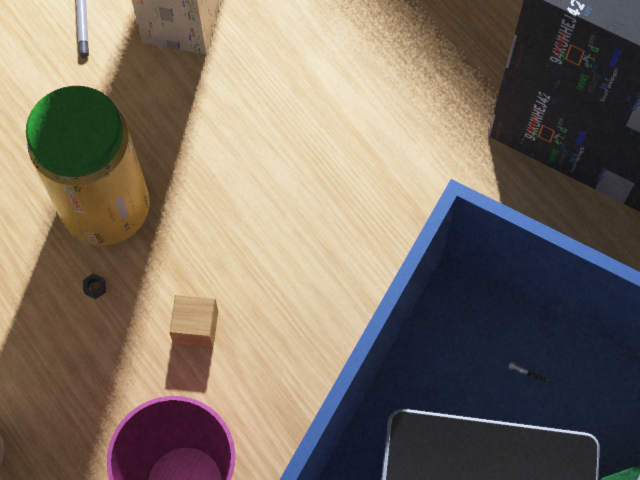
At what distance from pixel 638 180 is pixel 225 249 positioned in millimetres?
321

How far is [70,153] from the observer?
2.827ft

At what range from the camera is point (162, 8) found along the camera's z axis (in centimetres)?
99.6

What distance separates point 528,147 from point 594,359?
176 millimetres

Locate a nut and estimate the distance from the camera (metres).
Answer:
[91, 280], 0.971 metres

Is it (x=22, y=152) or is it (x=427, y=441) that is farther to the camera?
(x=22, y=152)

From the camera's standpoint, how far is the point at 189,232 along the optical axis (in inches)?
39.04

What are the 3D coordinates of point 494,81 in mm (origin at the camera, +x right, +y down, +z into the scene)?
(144, -131, 1041)

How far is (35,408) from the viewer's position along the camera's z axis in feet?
3.082

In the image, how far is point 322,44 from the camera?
1.054m

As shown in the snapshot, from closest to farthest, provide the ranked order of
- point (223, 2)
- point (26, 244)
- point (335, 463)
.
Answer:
point (335, 463) → point (26, 244) → point (223, 2)

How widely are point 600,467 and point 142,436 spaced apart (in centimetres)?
33.2

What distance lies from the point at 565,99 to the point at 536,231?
0.112 meters

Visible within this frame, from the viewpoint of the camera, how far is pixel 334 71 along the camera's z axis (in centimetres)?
104.5

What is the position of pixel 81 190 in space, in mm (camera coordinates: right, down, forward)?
(-167, -35, 883)

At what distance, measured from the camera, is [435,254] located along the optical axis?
92.7 centimetres

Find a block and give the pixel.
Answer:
(194, 321)

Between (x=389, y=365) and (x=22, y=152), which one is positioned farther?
(x=22, y=152)

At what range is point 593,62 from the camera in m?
0.854
